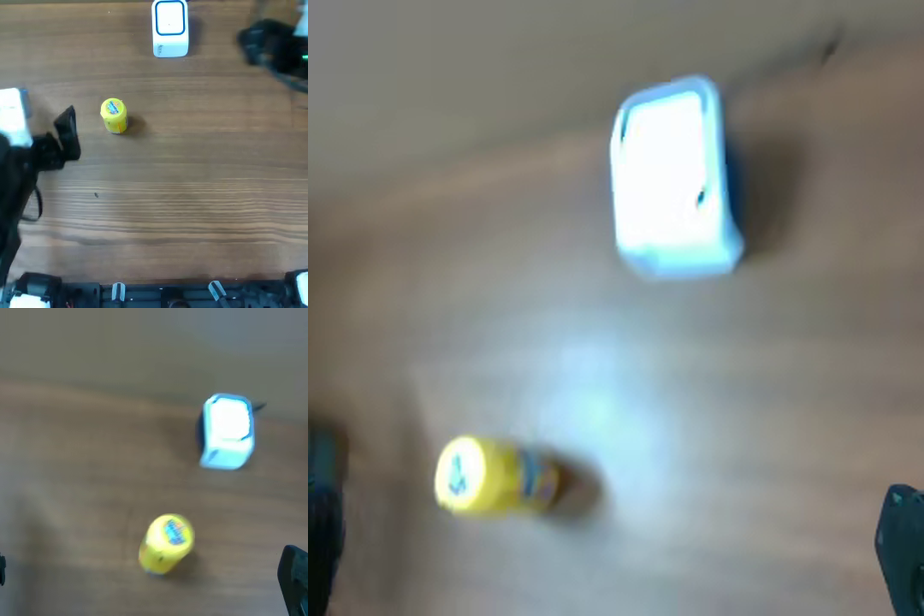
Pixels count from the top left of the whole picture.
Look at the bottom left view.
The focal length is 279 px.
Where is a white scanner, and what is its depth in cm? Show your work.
Location: (226, 429)
Opposite edges: (217, 469), (236, 395)
Size in pixels = √((236 - 217)² + (469 - 395)²) = 76 px
Actual size ≈ 15.2 cm
Distance from the camera = focal length × actual size / size in pixels = 279 × 15.2 / 76 = 55.8 cm
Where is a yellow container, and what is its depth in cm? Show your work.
Location: (166, 543)
Opposite edges: (148, 527), (180, 559)
Size in pixels = √((180 - 148)² + (559 - 527)²) = 45 px
Actual size ≈ 5.5 cm
Distance from the camera = focal length × actual size / size in pixels = 279 × 5.5 / 45 = 34.1 cm
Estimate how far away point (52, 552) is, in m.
0.40
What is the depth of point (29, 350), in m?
0.55
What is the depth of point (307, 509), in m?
0.53
